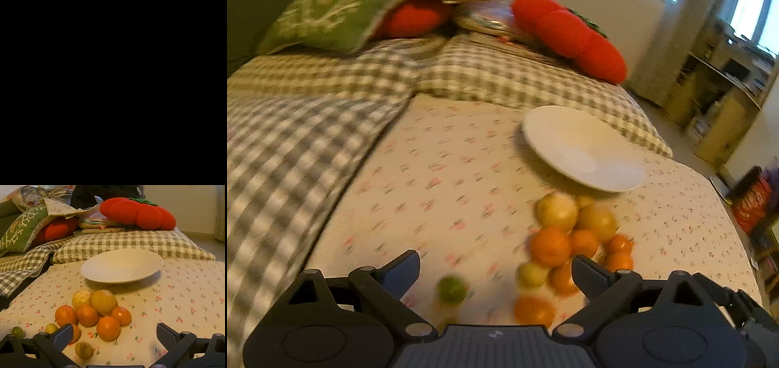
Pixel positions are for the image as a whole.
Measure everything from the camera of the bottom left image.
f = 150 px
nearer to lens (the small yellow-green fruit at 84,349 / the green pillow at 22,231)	The small yellow-green fruit
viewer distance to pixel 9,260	57.6 cm
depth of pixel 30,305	34.2 cm
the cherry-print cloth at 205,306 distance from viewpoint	25.8 cm
